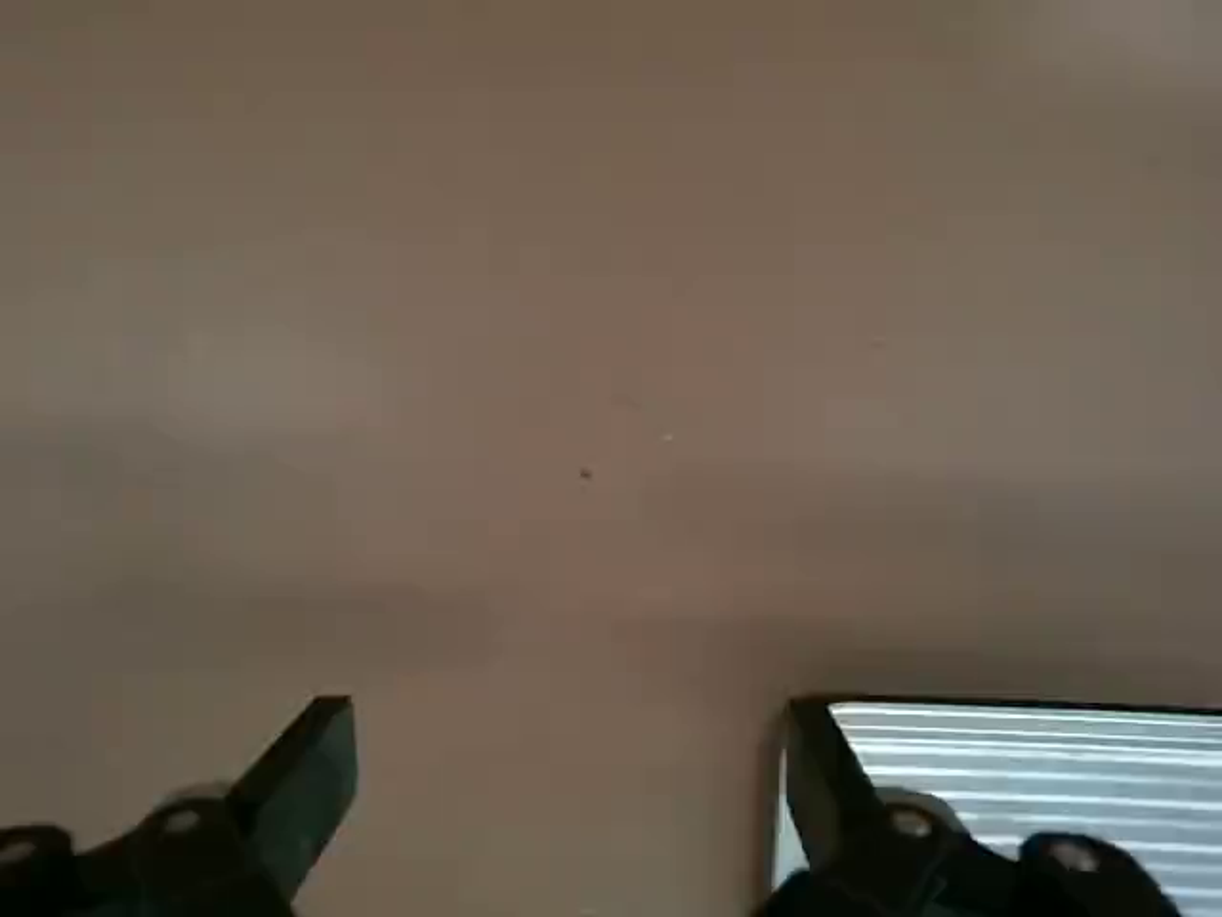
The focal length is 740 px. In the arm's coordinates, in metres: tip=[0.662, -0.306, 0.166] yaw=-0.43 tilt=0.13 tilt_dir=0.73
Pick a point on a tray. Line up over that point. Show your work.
Tray: pixel (1043, 767)
Where the gripper would land: (582, 580)
Error right in the picture ≈ 0.205 m
Error up in the picture ≈ -0.085 m
Picture right, in the arm's axes = (cos(yaw), sin(yaw)) = (cos(-0.43), sin(-0.43)) = (0.909, -0.417)
Picture up, in the arm's axes = (-sin(yaw), cos(yaw)) = (0.417, 0.909)
Move = error right * picture right + error up * picture up = 0.205 * (0.909, -0.417) + (-0.085) * (0.417, 0.909) = (0.151, -0.163) m
Target = tip + move = (0.662, -0.306) + (0.151, -0.163) = (0.813, -0.469) m
Distance to move = sqrt(0.151^2 + (-0.163)^2) = 0.222 m
Already lined up (within 0.02 m)? 0.222 >= 0.02, so no
